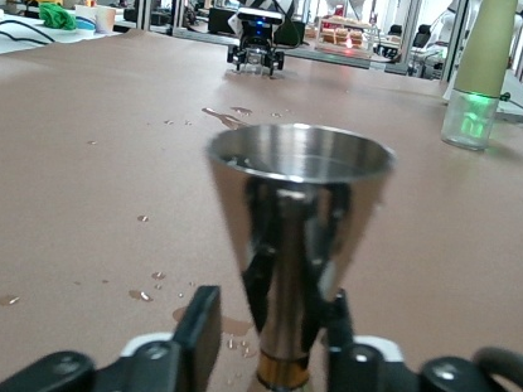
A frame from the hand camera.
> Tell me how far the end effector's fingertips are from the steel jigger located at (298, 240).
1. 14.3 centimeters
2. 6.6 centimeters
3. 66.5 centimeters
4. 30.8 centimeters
2
